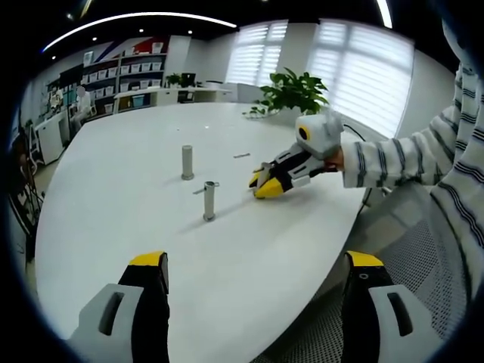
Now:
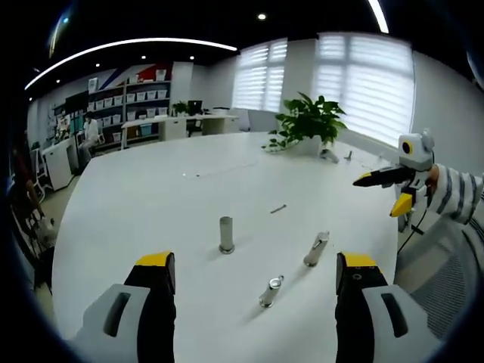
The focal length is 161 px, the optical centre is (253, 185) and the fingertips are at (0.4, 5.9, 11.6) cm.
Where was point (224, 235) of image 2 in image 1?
[185, 163]
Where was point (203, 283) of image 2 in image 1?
[160, 199]
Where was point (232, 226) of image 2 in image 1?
[191, 155]
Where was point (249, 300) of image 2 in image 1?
[194, 213]
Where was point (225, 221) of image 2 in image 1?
[187, 150]
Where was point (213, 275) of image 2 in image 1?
[170, 194]
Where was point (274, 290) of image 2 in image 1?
[209, 191]
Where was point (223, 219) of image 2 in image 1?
[185, 148]
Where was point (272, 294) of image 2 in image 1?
[209, 199]
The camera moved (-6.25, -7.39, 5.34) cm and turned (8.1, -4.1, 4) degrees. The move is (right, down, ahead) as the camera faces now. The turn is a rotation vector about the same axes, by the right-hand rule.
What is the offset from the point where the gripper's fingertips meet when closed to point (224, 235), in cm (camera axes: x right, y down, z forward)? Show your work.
Same point in image 1: (185, 163)
Lens distortion: too large to triangulate
Estimated depth ≈ 23.3 cm
Right of the camera ≈ -4.3 cm
Down from the camera ≈ 7.6 cm
Offset = (right, down, depth) − fingertips = (-4.3, 7.6, 23.3) − (0.4, 5.9, 11.6) = (-4.7, 1.7, 11.7) cm
Between the fingers? no
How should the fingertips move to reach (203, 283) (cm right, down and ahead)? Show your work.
Same point in image 1: (160, 199)
Lens distortion: too large to triangulate
Estimated depth ≈ 19.0 cm
Right of the camera ≈ -7.1 cm
Down from the camera ≈ 14.1 cm
Offset = (right, down, depth) − fingertips = (-7.1, 14.1, 19.0) − (0.4, 5.9, 11.6) = (-7.5, 8.2, 7.4) cm
Between the fingers? no
